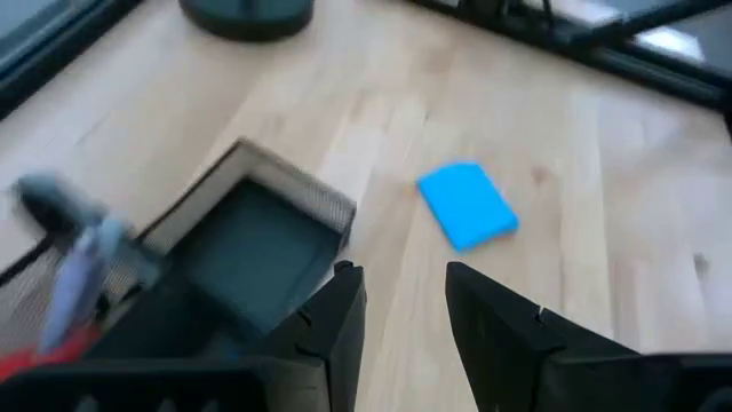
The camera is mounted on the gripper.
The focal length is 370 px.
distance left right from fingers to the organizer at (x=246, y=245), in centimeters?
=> left by 10.5
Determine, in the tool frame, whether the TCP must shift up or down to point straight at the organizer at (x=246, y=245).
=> down
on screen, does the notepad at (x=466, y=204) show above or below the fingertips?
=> above
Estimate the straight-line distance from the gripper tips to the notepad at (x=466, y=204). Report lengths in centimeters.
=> 24.3
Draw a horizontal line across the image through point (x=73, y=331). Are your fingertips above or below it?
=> above
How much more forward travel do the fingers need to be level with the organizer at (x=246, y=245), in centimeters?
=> 16.2
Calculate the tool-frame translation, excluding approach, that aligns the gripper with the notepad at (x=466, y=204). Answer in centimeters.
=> right by 7.7; down by 5.5
